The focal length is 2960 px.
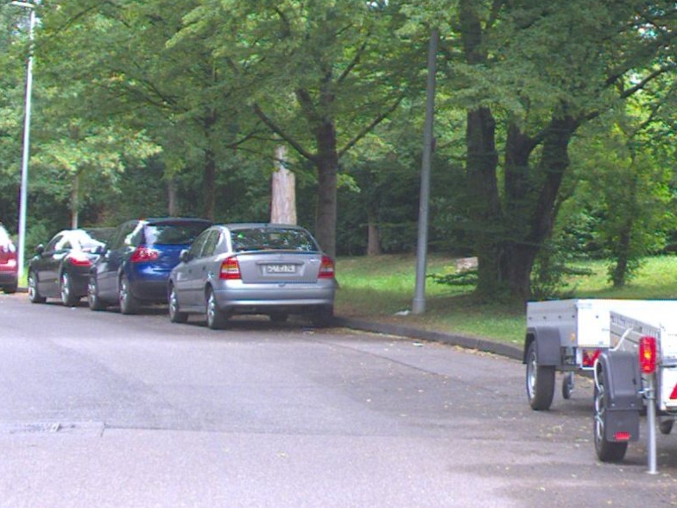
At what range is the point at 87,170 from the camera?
245 feet

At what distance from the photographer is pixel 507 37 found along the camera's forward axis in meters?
40.9

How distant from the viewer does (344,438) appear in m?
19.8

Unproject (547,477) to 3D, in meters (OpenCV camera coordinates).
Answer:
(1.20, 1.27, 16.98)

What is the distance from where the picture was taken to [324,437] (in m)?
19.8

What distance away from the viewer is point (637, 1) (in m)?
37.0

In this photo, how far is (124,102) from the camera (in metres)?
56.2

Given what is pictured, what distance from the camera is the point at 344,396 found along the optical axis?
24.2 metres

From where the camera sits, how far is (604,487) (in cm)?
1640

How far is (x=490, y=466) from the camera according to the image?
696 inches
